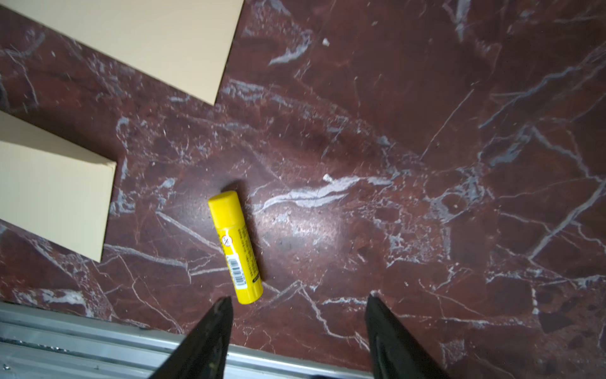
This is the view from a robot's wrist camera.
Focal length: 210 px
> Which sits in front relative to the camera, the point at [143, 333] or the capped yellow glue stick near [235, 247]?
The capped yellow glue stick near [235, 247] is closest.
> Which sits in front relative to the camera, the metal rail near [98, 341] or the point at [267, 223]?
The point at [267, 223] is closest.
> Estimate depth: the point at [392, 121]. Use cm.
Around 17.6 cm.
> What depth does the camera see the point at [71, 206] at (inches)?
The camera is 8.5 in from the point at [71, 206].
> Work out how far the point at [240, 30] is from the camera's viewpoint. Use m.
Somewhere near 0.169 m.
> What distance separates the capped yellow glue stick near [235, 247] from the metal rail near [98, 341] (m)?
Somewhere around 0.238 m.
